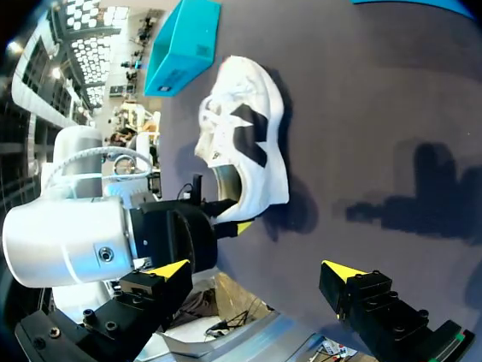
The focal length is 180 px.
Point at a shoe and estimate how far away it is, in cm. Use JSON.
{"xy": [241, 112], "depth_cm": 23.6}
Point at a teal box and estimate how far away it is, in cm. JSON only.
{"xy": [165, 77], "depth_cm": 43.8}
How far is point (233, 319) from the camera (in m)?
1.920
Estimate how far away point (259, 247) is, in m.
0.389
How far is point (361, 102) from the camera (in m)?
0.188
